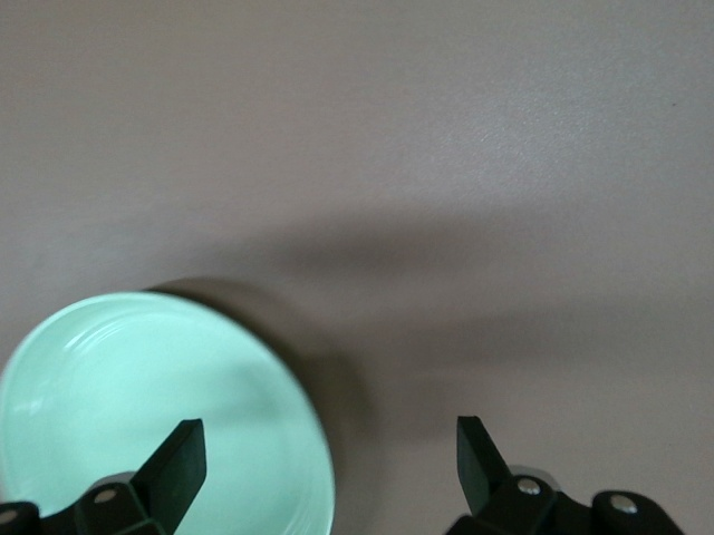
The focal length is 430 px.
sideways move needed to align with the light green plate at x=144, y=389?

11.2 cm left, more or less.

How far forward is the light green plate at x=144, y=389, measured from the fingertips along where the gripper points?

Approx. 8.2 cm.

